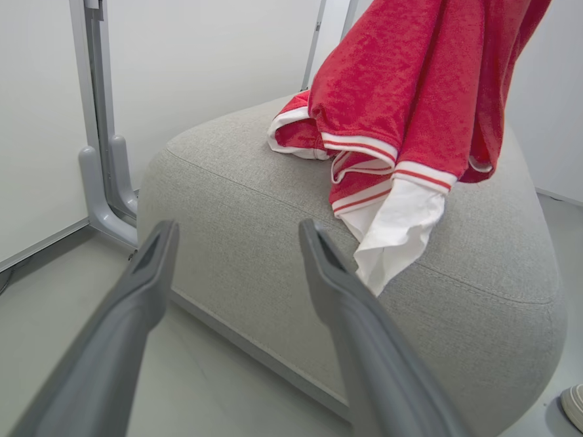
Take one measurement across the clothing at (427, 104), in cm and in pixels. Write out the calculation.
Real span ≈ 18.3 cm
Opposite edges: (345, 36), (497, 162)
Apparent span = √((497 − 345)² + (162 − 36)²) = 197 px
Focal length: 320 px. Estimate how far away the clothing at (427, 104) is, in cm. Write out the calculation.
Depth = focal length × real span / apparent span = 320 × 18.3 / 197 = 29.7 cm
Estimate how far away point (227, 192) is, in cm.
40.2
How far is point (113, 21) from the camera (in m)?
0.589
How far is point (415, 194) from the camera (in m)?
0.261
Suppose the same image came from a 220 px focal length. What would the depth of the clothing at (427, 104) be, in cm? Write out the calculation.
Depth = focal length × real span / apparent span = 220 × 18.3 / 197 = 20.4 cm
